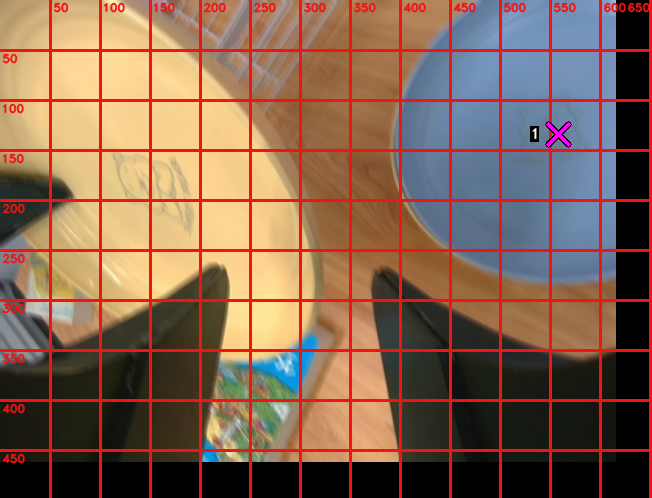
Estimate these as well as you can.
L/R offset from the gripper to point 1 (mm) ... right: 173
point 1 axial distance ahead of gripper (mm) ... 140
